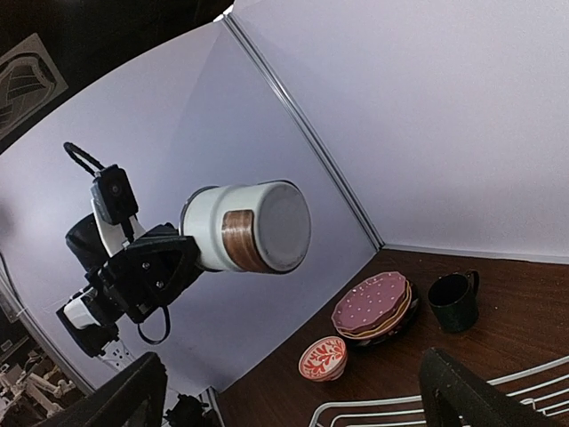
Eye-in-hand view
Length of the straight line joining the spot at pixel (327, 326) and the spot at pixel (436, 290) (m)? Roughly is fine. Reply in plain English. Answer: Around 0.34 m, point to point.
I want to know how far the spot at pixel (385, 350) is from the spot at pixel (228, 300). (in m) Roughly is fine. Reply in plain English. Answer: Estimated: 0.46 m.
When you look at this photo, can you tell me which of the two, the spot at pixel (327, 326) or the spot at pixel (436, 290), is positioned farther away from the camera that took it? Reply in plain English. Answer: The spot at pixel (327, 326) is more distant.
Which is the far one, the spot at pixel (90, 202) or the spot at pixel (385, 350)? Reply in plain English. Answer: The spot at pixel (90, 202) is deeper.
